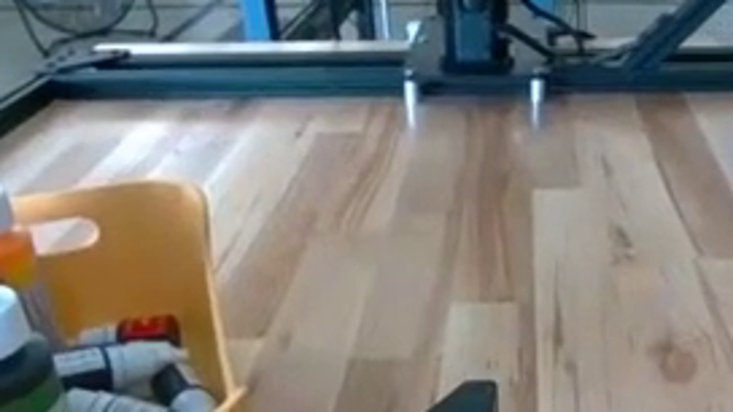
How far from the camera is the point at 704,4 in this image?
0.694m

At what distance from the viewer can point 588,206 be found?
1.809ft

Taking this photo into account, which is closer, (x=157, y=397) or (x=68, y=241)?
(x=157, y=397)

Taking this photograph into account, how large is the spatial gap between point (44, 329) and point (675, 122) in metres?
0.488

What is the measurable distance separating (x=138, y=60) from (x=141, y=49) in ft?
0.129

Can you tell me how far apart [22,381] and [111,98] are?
58.0cm

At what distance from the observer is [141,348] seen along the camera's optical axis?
0.396 m

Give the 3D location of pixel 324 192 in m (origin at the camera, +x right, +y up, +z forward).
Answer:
(-0.024, 0.008, 0.609)

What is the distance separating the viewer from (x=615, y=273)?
0.471 m

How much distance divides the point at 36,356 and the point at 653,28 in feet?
1.937

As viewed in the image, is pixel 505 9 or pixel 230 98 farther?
pixel 230 98

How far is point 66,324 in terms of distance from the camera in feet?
1.402

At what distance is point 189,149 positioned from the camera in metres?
0.709

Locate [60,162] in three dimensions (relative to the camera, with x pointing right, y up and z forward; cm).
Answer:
(-21.7, 2.9, 70.6)

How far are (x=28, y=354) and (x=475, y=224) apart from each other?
11.77 inches

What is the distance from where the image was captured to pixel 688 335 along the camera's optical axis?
0.406 meters

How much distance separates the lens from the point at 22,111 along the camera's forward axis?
80.5cm

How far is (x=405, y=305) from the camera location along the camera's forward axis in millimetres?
463

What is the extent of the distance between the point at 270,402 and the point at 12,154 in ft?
1.367

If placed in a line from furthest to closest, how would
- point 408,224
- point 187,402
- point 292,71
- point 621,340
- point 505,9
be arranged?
point 292,71 → point 505,9 → point 408,224 → point 621,340 → point 187,402

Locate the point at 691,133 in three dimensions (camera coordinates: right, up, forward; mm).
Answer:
(252, 58, 651)

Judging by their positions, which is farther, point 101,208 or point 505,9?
point 505,9

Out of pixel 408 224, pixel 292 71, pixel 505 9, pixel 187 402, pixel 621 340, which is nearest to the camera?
pixel 187 402
